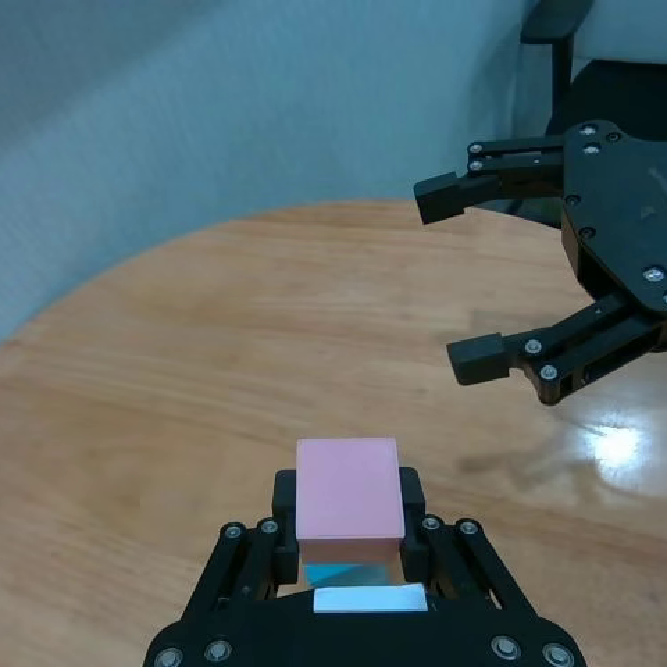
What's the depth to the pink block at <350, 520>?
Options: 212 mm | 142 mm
142 mm
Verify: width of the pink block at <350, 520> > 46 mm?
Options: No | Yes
No
